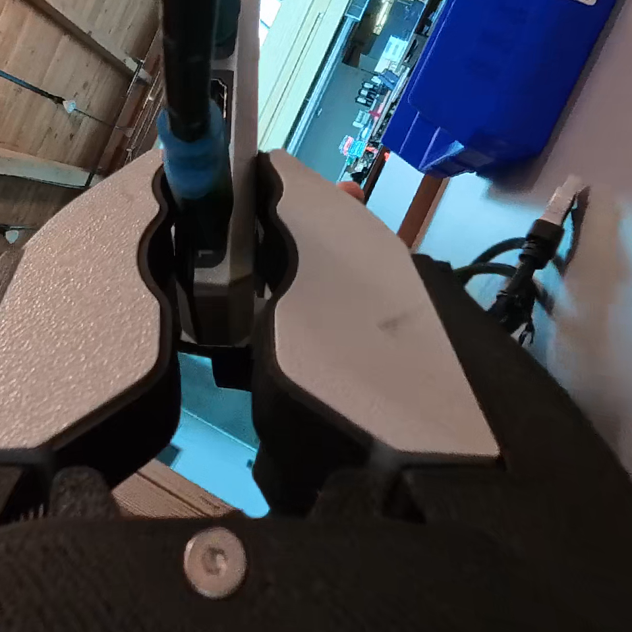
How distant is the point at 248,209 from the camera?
11.6 centimetres

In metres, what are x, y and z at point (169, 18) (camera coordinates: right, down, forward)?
(-0.020, -0.040, 0.063)

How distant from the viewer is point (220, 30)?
0.347 ft

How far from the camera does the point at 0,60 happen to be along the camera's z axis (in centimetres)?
320.3

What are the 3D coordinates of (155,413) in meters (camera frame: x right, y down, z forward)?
(-0.023, 0.013, 0.075)

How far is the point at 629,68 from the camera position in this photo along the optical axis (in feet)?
1.066

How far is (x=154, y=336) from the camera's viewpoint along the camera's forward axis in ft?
0.254

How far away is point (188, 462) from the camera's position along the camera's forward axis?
5.078 meters

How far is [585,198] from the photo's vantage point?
12.34 inches

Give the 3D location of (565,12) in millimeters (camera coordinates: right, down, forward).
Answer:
(179, -223, 385)

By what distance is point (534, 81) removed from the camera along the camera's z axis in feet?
1.295

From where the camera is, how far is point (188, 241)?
0.353 feet
